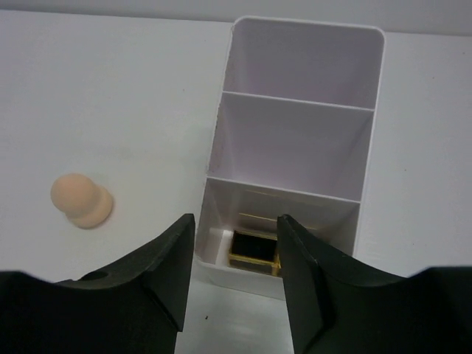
How far ahead along the tool axis is the white compartment box at pixel [297, 110] from the TCP? Roughly is fine.
In the gripper's forward direction, the gap from the tips to the white compartment box at pixel [297, 110] measures 71 mm.
what sideways move puts the gripper in line with the white compartment box at pixel [297, 110]? Roughly is fine.
Compared with the fingertips, the white compartment box at pixel [297, 110] sits off to the side by 39 mm to the right.
